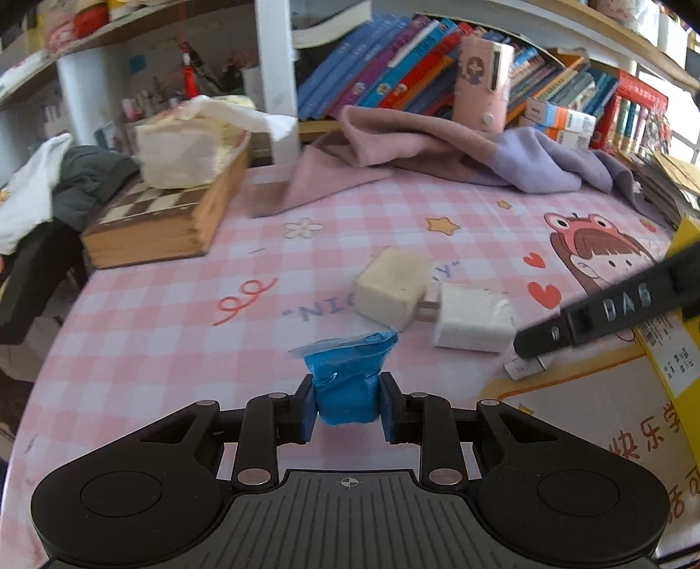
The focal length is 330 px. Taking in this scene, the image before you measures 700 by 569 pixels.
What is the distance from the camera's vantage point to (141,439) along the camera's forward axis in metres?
0.067

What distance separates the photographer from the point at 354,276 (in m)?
0.266

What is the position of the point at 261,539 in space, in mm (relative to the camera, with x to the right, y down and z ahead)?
(-15, 40, 43)

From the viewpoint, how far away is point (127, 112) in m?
0.449

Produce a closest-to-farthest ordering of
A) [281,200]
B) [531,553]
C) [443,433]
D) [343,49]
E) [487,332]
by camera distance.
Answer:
[531,553] < [443,433] < [487,332] < [281,200] < [343,49]

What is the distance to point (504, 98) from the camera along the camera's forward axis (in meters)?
0.380

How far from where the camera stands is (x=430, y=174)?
405 millimetres

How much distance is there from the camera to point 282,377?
200 mm

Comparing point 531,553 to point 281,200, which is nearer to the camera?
point 531,553

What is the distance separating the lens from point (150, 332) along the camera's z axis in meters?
0.225

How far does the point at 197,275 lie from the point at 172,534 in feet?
0.864

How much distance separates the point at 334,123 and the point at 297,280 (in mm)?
328

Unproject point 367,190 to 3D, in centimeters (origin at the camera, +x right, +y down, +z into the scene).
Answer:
(1.9, -13.3, 37.2)

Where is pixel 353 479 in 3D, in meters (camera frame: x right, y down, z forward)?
(0.000, 0.036, 0.060)

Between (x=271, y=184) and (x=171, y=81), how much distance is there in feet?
1.546

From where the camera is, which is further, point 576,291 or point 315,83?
point 315,83

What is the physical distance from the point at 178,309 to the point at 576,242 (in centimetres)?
41.5

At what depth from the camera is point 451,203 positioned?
35.4cm

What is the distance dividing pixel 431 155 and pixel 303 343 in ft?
1.005

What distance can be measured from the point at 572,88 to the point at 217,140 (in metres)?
0.618

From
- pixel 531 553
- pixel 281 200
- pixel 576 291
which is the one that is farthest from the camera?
pixel 281 200

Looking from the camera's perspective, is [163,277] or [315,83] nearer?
[163,277]

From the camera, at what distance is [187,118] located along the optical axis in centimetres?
23.5
